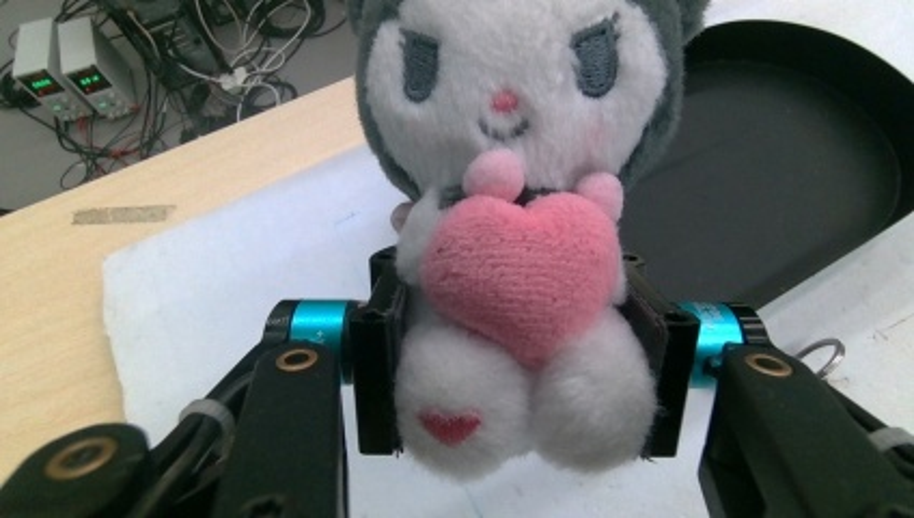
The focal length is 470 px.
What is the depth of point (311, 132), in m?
0.33
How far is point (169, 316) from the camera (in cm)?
24.8
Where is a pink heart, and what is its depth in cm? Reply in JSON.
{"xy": [518, 270], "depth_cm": 5.4}
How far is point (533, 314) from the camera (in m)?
0.05
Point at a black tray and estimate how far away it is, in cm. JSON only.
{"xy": [779, 184], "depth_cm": 26.6}
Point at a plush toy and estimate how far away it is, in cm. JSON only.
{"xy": [522, 91], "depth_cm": 6.1}
